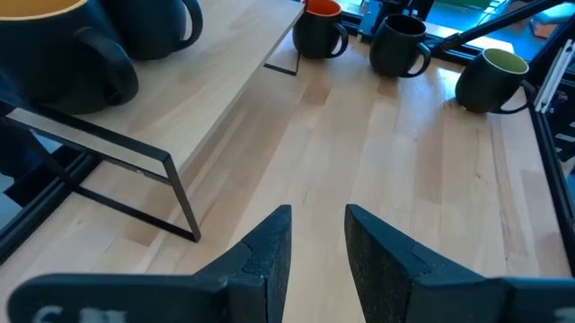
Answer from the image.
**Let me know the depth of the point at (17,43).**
Around 22.6 centimetres.

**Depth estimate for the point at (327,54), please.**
The point at (327,54) sits about 64.1 centimetres away.

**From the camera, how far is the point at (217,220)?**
40.8 centimetres or so.

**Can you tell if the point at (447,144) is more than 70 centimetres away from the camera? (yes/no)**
No.

